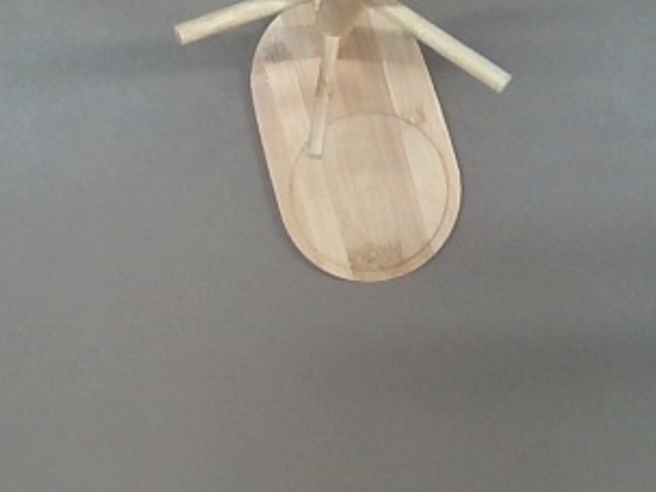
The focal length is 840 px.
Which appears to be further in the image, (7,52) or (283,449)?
(283,449)

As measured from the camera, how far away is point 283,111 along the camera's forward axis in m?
0.620

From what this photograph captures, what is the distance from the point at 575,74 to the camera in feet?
2.114

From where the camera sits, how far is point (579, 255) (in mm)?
660

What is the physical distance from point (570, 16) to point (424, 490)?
385 mm

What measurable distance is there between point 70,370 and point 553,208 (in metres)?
0.394

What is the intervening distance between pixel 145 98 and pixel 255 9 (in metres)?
0.262

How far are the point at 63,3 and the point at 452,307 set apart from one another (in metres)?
0.375

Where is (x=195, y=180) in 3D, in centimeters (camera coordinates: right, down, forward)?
(-10.1, -5.0, 63.2)

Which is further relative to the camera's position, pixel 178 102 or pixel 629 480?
pixel 629 480

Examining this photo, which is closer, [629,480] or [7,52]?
[7,52]

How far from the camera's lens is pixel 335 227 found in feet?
2.077

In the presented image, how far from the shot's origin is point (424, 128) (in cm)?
63.0

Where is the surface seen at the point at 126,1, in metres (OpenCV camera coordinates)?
(-0.151, -0.183, 0.614)

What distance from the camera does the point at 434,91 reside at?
2.090 feet

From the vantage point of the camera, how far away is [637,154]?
65.4 cm

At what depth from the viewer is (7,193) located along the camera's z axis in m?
0.623

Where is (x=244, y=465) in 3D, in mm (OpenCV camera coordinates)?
(-66, 172, 660)

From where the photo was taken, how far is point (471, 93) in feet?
2.100

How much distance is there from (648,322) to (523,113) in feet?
0.630

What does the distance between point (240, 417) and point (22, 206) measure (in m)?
0.234
